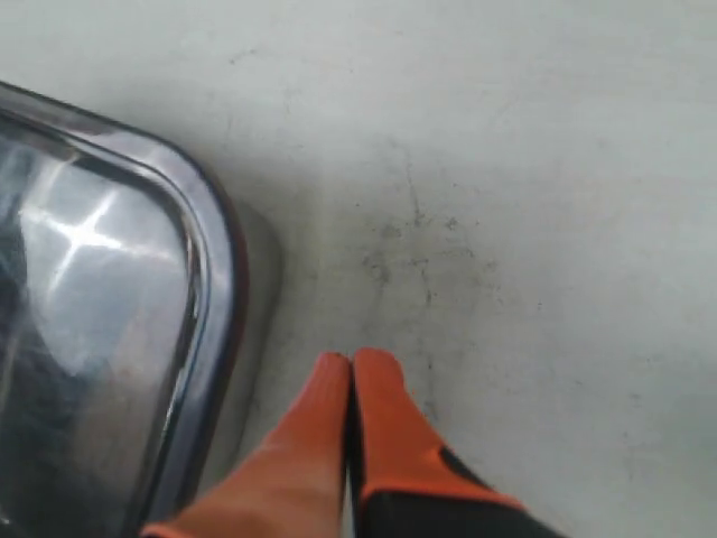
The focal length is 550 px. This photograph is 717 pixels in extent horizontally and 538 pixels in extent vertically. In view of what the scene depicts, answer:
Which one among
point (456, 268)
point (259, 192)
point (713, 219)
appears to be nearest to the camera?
point (713, 219)

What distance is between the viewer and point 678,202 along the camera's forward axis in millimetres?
156

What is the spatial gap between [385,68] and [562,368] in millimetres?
116

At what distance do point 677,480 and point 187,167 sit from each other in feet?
0.527

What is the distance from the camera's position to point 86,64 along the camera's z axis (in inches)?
10.42

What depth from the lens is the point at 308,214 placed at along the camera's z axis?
208 millimetres

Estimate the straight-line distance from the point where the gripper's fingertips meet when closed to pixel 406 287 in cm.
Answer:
7.4

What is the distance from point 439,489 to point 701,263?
0.399 feet

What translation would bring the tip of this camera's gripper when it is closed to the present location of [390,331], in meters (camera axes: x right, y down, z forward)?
(0.012, -0.002, 0.072)

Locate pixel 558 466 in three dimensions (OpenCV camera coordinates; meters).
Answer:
(0.061, 0.067, 0.167)

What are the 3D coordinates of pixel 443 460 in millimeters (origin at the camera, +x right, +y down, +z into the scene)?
(12, 30, 77)

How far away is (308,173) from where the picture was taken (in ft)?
0.686

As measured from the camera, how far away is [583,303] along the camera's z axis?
0.165 meters

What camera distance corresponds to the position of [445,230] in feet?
0.606

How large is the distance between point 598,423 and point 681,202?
2.65 inches

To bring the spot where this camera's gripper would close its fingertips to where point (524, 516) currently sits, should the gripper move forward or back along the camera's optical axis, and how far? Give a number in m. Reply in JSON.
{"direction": "back", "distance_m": 0.056}

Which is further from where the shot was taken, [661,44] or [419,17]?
[419,17]

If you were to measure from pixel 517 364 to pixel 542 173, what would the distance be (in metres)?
0.060

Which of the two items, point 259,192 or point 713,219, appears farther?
point 259,192

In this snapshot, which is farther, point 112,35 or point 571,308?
point 112,35

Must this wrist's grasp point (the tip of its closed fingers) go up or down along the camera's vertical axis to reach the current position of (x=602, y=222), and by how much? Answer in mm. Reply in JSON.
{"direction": "up", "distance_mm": 38}

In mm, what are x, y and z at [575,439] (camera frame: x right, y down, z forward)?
(65, 58, 165)

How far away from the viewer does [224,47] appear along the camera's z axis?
229 mm

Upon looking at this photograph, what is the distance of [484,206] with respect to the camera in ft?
0.588

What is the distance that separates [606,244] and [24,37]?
29.4 centimetres

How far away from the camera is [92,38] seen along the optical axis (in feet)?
0.865

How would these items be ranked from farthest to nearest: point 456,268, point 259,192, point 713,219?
point 259,192
point 456,268
point 713,219
